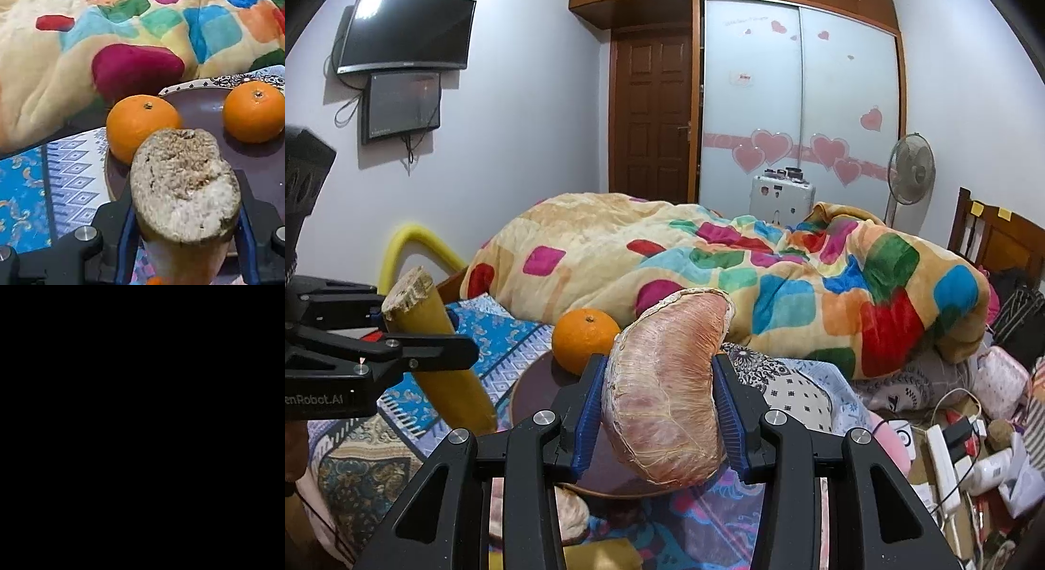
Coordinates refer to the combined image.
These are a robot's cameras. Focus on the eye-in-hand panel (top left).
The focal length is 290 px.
Tell me if point (283, 233) is beyond 10 centimetres from the camera. Format: JSON -> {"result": false}
distance camera point (74, 195)
(in cm) Format: JSON -> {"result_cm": 25.7}
How far is point (163, 267) from where the picture was taken? (in cm) Format: JSON -> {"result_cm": 11.1}
